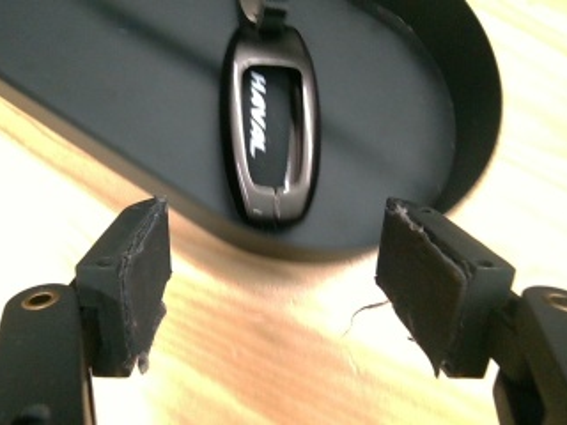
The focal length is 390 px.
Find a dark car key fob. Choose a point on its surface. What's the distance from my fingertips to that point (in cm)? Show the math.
Where the fingertips would meet: at (274, 241), depth ≈ 11.2 cm
Dark car key fob: at (268, 108), depth ≈ 15.8 cm
Forward = object depth - fingertip depth = 15.8 - 11.2 = 4.6 cm
Right of the fingertips ≈ 0.1 cm
Down from the fingertips ≈ -5.1 cm
Straight-line distance = √(forward² + right² + down²) = √(4.6² + 0.1² + (-5.1)²) = 6.9 cm
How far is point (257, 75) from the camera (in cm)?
16.1
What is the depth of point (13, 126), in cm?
16.0
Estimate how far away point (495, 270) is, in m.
0.069
